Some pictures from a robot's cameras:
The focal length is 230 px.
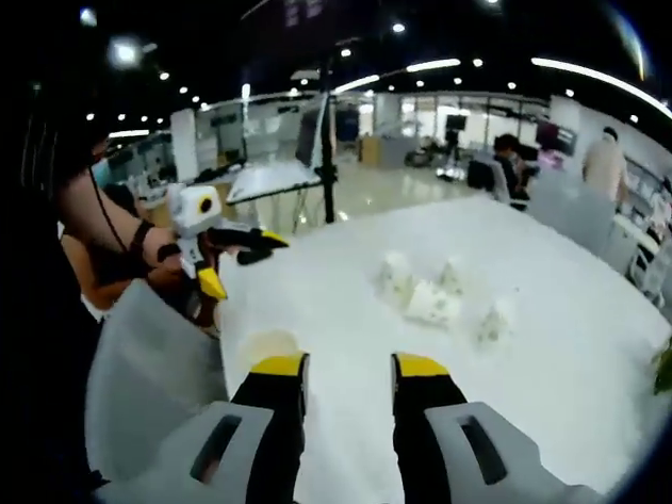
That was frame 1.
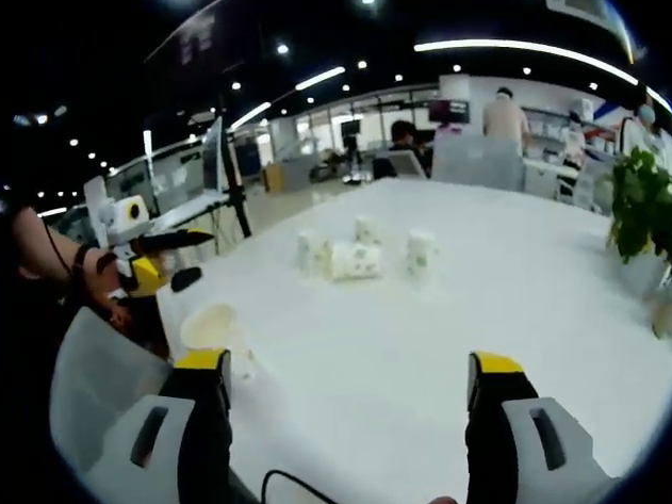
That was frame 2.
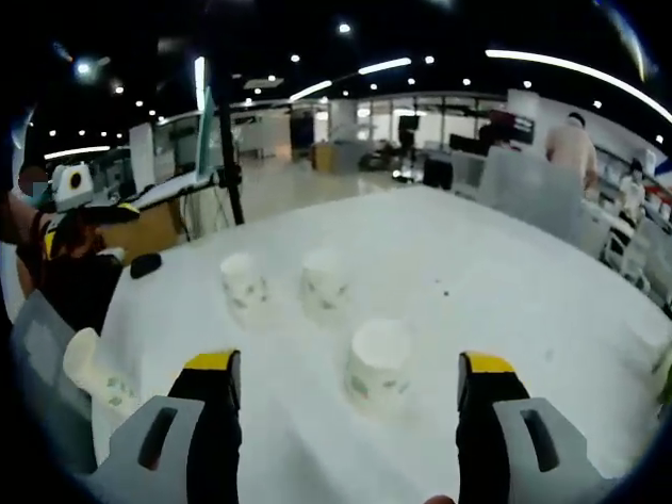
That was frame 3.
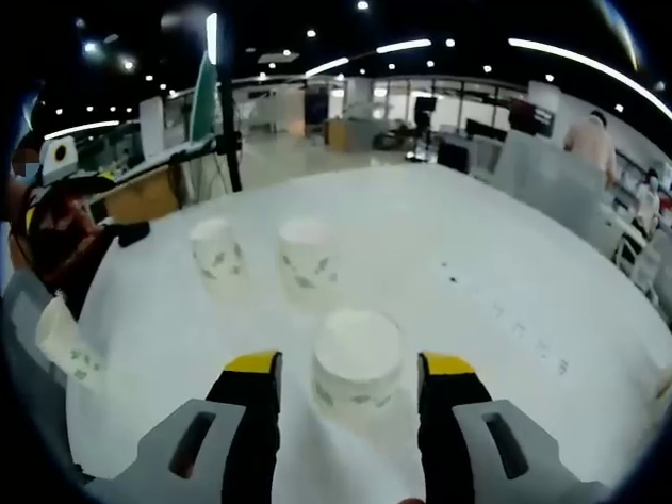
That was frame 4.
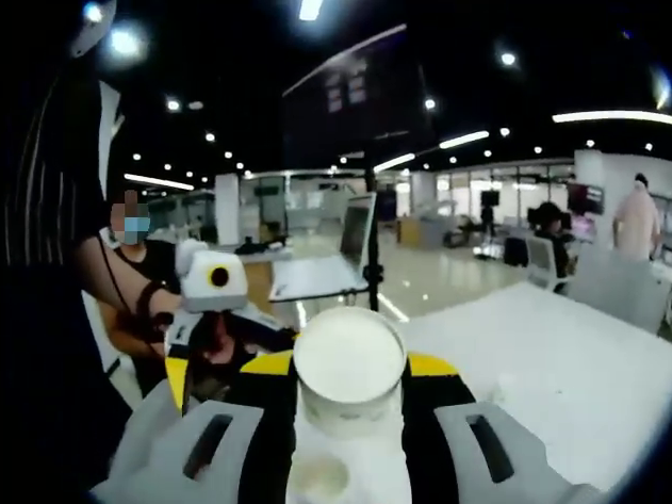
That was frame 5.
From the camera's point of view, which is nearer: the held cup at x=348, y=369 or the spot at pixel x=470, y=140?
held cup at x=348, y=369
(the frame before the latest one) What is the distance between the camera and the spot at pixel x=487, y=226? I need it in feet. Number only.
1.3
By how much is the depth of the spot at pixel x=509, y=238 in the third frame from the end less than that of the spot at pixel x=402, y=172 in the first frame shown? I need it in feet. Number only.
14.7
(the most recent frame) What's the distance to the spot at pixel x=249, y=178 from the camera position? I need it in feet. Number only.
20.1
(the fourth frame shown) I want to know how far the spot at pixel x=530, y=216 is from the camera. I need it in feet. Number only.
1.6
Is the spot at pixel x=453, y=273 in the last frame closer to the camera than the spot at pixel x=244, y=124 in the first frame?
yes
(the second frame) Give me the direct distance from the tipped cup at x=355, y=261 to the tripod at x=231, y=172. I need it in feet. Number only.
2.0
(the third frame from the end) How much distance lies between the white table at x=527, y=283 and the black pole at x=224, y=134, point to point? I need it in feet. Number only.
2.8
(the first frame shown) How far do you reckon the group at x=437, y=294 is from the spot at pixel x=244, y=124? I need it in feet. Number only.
21.2
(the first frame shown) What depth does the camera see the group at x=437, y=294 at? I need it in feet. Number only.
1.1
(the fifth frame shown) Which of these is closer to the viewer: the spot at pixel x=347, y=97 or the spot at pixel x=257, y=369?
spot at pixel x=257, y=369
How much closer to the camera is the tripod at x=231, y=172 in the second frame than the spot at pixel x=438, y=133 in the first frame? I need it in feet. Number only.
13.2
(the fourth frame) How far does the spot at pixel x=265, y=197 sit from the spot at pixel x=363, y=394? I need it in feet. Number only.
1.6
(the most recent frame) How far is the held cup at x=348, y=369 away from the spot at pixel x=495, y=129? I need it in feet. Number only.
16.3
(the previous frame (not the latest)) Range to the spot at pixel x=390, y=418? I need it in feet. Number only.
0.5
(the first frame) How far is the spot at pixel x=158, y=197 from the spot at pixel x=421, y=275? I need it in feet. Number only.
6.6
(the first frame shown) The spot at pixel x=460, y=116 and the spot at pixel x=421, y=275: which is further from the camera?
spot at pixel x=460, y=116
